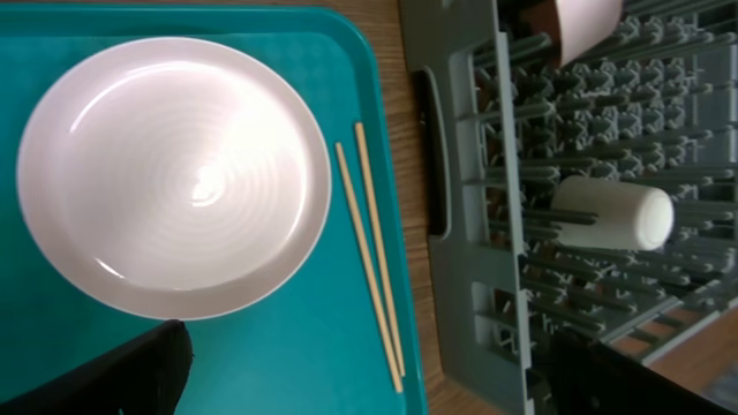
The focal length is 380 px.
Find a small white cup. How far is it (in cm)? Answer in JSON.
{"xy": [631, 206], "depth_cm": 32.8}
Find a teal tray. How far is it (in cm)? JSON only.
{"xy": [291, 353], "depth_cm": 30.5}
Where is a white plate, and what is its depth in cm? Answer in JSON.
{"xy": [175, 163], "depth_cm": 25.3}
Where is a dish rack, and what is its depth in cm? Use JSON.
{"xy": [620, 117], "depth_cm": 45.6}
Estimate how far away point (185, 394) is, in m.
0.271
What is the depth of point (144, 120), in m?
0.241
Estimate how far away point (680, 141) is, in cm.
41.2
